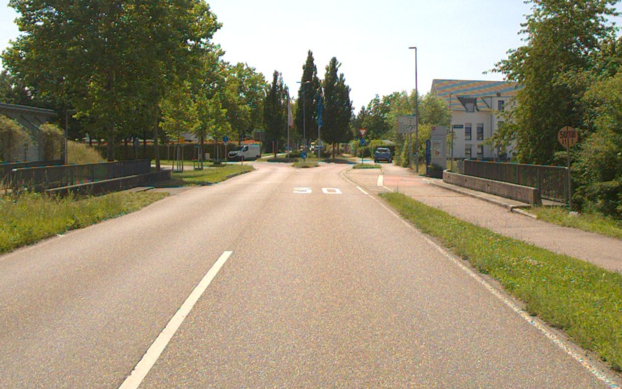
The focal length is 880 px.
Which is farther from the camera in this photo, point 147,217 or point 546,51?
point 546,51

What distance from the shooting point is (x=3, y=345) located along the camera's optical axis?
22.1 ft

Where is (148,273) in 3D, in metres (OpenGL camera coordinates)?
(-1.89, -0.87, -10.29)

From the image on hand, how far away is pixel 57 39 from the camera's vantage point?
132 ft

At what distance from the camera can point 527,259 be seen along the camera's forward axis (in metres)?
11.3

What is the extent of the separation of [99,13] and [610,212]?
2491 centimetres

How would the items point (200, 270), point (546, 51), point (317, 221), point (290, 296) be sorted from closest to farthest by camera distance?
point (290, 296)
point (200, 270)
point (317, 221)
point (546, 51)

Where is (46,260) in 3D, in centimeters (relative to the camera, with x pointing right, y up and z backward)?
(-351, -83, -1177)

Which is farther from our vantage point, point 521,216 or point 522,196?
point 522,196

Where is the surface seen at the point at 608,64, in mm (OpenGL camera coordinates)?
(8005, 3332, -23331)

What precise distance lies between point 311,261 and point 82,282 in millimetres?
2995

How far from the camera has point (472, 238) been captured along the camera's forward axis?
45.8 feet

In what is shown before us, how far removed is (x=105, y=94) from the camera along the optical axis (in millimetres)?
38322

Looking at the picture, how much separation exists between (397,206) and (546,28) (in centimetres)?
1696

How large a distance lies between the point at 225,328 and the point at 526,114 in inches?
1214

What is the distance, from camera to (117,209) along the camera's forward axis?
66.1 ft

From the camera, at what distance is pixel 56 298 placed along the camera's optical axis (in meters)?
8.64

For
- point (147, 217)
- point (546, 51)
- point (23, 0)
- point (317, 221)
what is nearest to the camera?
point (317, 221)

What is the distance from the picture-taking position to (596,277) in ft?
34.2

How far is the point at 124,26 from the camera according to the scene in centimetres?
3893

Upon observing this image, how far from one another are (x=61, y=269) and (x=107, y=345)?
14.7ft

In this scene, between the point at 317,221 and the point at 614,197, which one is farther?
the point at 614,197

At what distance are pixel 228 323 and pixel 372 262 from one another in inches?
168
